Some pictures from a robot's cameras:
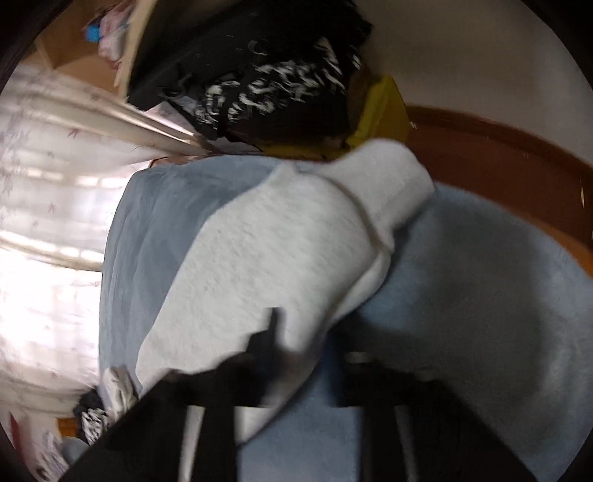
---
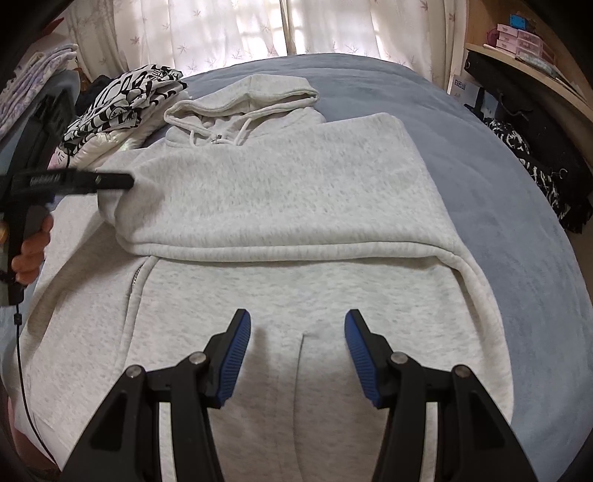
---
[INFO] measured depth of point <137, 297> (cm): 15.8
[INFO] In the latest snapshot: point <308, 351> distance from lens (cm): 13.5
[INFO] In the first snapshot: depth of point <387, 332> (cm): 10.6
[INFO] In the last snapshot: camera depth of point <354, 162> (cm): 22.9
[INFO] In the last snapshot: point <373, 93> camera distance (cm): 41.6
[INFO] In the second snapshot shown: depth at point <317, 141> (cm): 24.5
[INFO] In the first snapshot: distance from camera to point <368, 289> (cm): 11.1
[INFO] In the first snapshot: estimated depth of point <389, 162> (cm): 11.1
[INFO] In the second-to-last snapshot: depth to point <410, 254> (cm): 11.1
